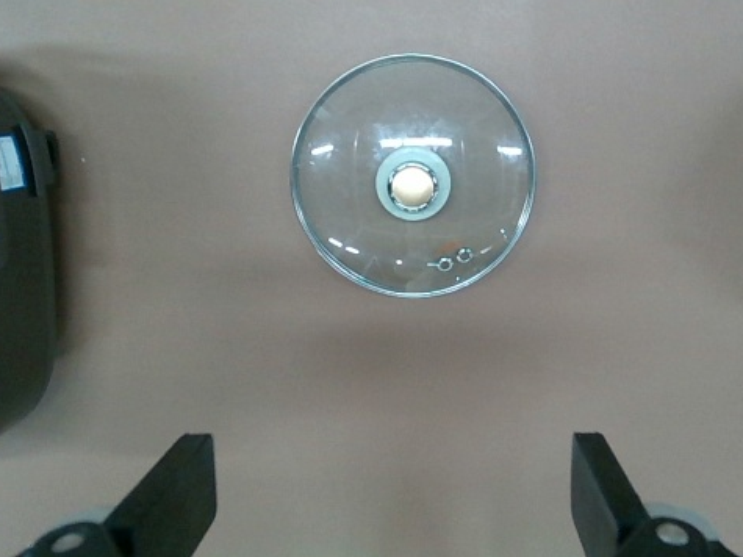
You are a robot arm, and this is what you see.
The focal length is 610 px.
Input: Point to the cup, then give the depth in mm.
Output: I can't tell, because I don't see any cup.
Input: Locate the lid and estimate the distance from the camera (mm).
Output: x=413, y=177, 579 mm
